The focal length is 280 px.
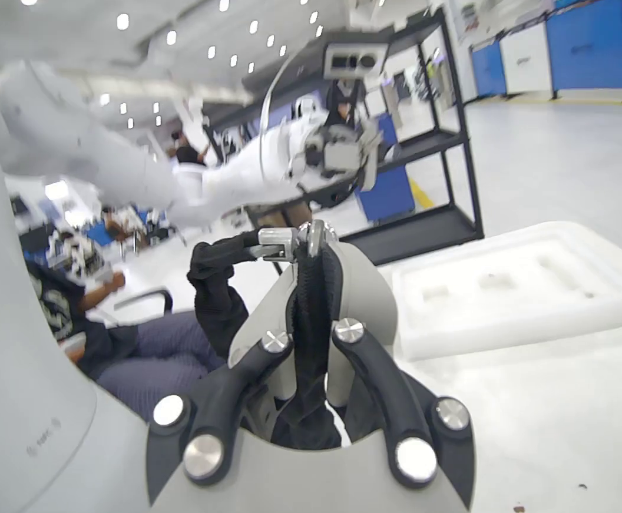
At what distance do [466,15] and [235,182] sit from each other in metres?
5.47

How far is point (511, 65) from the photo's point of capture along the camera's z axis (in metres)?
4.01

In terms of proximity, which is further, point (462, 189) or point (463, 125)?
point (462, 189)

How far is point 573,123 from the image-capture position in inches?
103.78

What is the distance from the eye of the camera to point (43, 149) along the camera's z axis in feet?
1.15

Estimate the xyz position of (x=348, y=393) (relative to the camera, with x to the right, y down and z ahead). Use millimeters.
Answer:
(11, 43, 87)

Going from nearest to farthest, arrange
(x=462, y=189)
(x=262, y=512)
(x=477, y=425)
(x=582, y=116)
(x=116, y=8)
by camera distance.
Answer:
(x=262, y=512)
(x=477, y=425)
(x=462, y=189)
(x=582, y=116)
(x=116, y=8)

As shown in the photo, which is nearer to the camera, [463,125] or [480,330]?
[480,330]

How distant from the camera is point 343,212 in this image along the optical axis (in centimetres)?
292.0

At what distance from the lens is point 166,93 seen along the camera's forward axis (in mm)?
5739

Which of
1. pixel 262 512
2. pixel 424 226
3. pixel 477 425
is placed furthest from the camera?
pixel 424 226

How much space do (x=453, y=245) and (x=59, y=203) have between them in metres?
5.64

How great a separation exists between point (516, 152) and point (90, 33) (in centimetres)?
634.7

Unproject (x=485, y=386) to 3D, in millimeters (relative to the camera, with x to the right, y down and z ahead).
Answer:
(212, 160, 329)

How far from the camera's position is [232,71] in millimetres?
5894

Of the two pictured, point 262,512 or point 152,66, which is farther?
point 152,66

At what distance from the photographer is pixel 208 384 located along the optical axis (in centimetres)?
7.5

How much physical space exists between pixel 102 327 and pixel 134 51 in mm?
6604

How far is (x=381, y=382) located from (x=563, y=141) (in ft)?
11.10

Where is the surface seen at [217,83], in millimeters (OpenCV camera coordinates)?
(-1993, -3623, 5965)

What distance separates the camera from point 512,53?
3898 millimetres

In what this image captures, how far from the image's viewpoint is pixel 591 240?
44.1 cm

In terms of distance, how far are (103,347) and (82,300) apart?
24.0 cm
